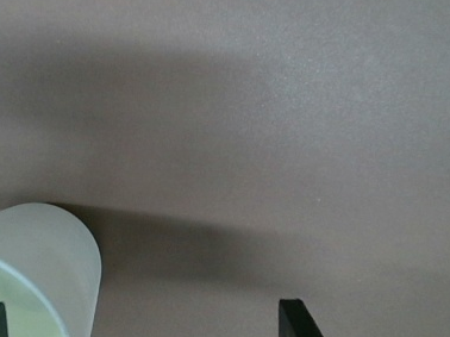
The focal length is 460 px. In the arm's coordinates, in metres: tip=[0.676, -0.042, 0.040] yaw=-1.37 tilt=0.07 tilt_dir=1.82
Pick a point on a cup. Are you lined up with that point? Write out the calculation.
Cup: at (29, 257)
Where the gripper would land: (154, 262)
Gap right in the image ≈ -0.032 m
Gap up in the image ≈ 0.027 m
Image right, in the arm's axes = (cos(yaw), sin(yaw)) = (cos(-1.37), sin(-1.37)) = (0.199, -0.980)
Image up, in the arm's axes = (-sin(yaw), cos(yaw)) = (0.980, 0.199)
Move = gap right · image right + gap up · image up = -0.032 · (0.199, -0.980) + 0.027 · (0.980, 0.199) = (0.020, 0.037) m
Target = tip + move = (0.676, -0.042) + (0.020, 0.037) = (0.696, -0.005) m
Distance to move = √(0.020² + 0.037²) = 0.042 m
Lined up (within 0.02 m)? 0.042 ≥ 0.02, so no
